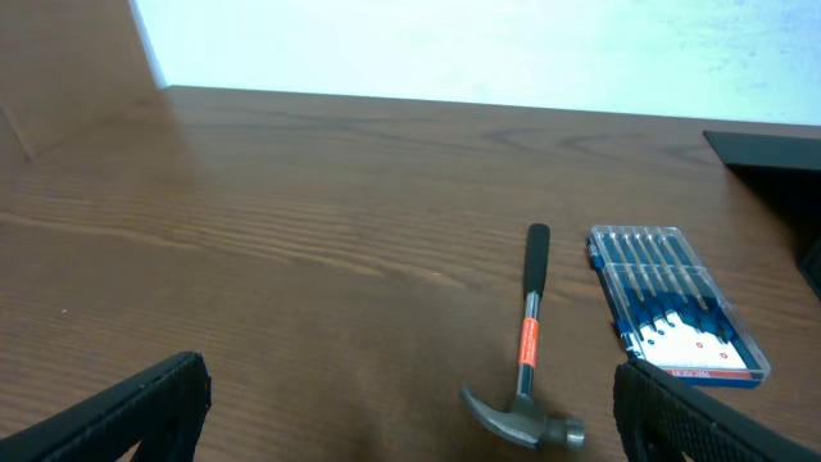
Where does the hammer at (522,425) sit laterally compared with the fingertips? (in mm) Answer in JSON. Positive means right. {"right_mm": 56}
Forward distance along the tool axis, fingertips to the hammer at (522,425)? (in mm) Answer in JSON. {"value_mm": 76}
